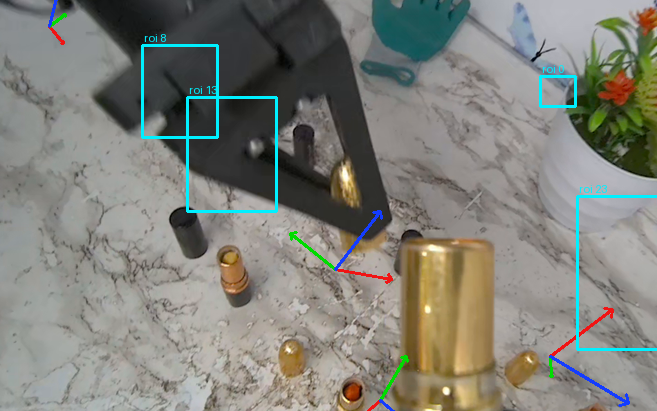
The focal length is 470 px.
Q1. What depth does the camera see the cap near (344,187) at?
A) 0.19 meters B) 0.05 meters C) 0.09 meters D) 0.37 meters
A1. A

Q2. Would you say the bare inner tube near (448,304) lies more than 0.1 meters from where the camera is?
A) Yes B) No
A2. B

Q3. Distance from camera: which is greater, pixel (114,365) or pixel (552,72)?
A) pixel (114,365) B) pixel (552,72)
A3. B

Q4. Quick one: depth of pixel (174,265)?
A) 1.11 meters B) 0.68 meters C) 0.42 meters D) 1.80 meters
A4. C

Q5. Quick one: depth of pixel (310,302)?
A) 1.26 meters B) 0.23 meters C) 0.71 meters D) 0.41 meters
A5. D

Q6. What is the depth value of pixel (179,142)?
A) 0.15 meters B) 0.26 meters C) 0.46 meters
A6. A

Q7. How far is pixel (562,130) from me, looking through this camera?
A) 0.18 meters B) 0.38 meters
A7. B

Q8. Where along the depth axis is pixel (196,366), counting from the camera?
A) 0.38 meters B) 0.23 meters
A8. A

